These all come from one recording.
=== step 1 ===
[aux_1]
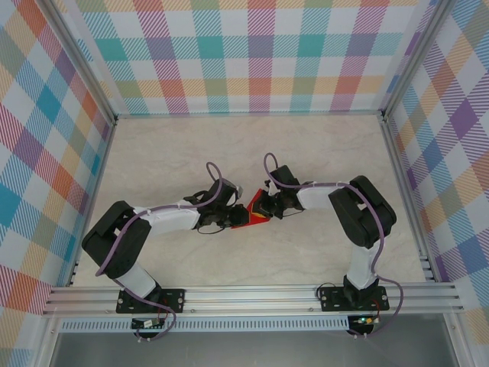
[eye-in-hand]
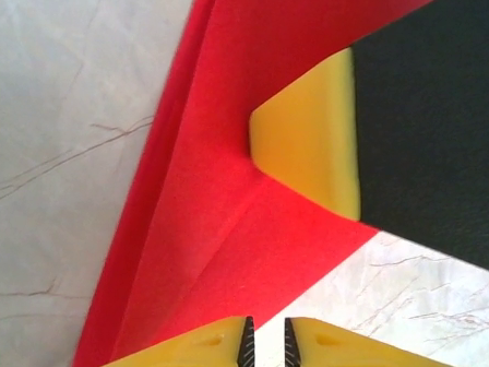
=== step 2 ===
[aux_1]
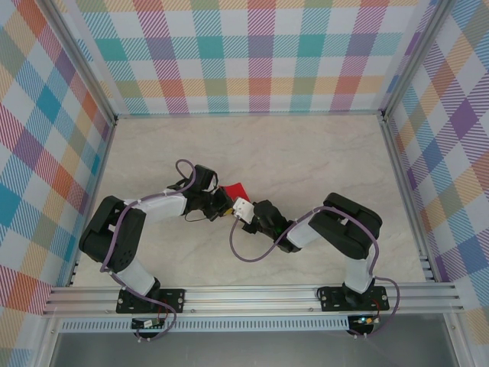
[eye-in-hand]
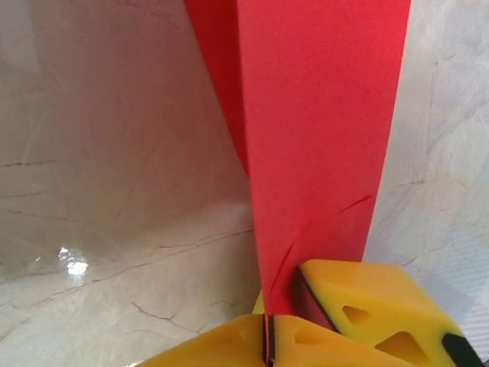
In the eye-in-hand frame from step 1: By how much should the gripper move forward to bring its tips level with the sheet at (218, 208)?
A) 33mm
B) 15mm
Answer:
A
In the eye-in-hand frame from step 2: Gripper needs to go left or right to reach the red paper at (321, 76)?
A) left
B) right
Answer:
B
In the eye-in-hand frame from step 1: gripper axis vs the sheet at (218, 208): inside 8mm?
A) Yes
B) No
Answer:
B
